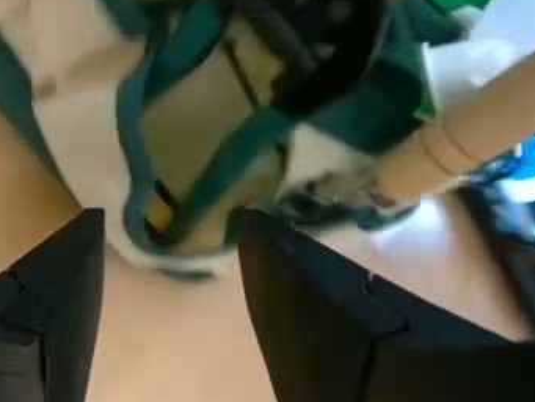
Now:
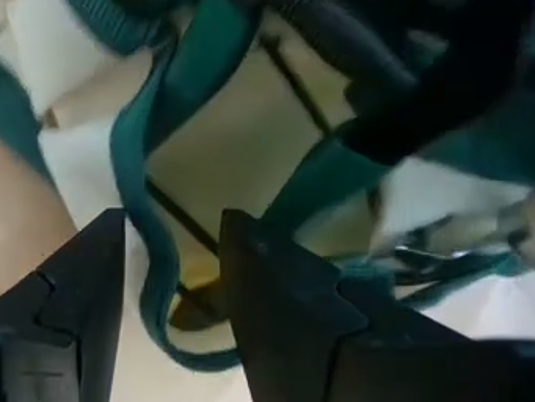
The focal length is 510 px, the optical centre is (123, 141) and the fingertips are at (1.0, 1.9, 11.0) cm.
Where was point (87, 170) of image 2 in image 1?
[82, 121]
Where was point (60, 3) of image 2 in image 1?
out of view
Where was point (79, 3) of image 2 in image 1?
out of view
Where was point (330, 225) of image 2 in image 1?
[249, 173]
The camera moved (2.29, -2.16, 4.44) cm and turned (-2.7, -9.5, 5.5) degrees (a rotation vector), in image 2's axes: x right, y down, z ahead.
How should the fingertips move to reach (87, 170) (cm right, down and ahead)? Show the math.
Same point in image 1: (82, 121)
Lens distortion: small
Without the rotation = (82, 121) rotated by (2.7, 9.5, -5.5) degrees = (164, 97)
Shift in x = 164 - 87 = 77 px
Pixels from centre = 164 - 123 = 41 px
Depth = (focal length * move right - pixels from centre * move ahead) / shift = (510 * 2.29 - 41 * 4.44) / 77 = (1167.9 - 182.04) / 77 = 985.86 / 77 = 12.8 cm
Right of the camera = (x - centre x) * depth / focal length = (87 - 123) * 12.8 / 510 = -0.9 cm
Down from the camera = (y - centre y) * depth / focal length = (170 - 141) * 12.8 / 510 = 0.7 cm
Offset = (right, down, depth) - fingertips = (-0.9, 0.7, 12.8) - (1.0, 1.9, 11.0) = (-1.9, -1.2, 1.8) cm
Is that point where the fingertips would close? no
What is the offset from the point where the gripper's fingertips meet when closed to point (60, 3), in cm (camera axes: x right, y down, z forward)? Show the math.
Same point in image 1: out of view, so can't triangulate
Depth by eye ≈ 10.4 cm
Right of the camera = (x - centre x) * depth / focal length = (60 - 123) * 10.4 / 510 = -1.3 cm
Down from the camera = (y - centre y) * depth / focal length = (3 - 141) * 10.4 / 510 = -2.8 cm
Offset = (right, down, depth) - fingertips = (-1.3, -2.8, 10.4) - (1.0, 1.9, 11.0) = (-2.3, -4.7, -0.6) cm
Is that point where the fingertips would close? no
